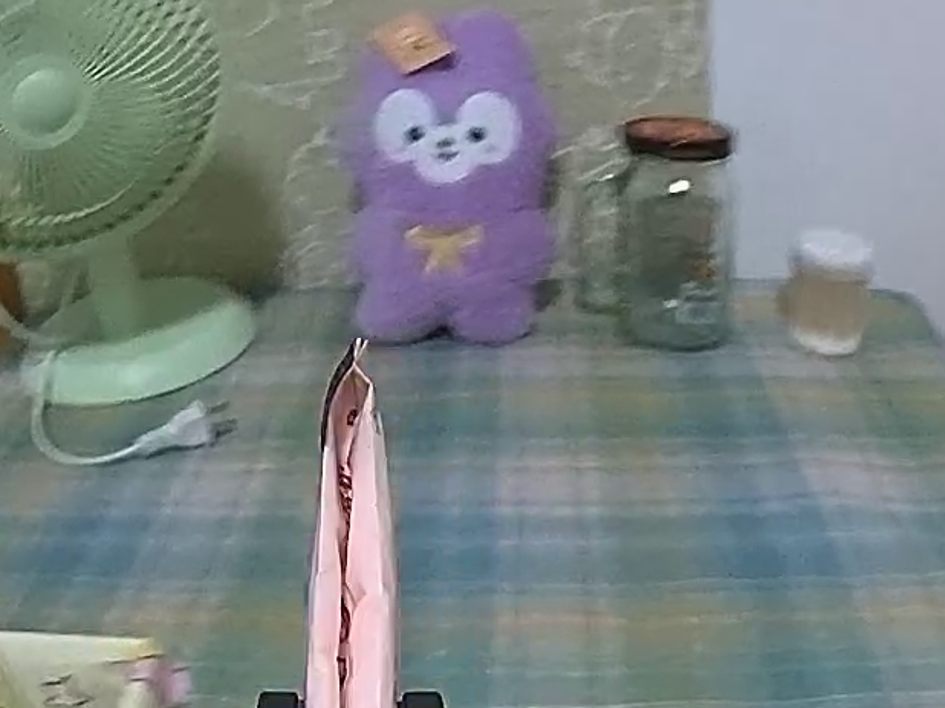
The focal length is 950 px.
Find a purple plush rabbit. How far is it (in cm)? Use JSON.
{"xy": [448, 147], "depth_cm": 56.2}
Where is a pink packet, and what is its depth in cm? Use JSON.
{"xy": [347, 699], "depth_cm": 10.9}
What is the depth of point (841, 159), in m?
0.591
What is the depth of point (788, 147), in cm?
59.6
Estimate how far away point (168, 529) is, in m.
0.475
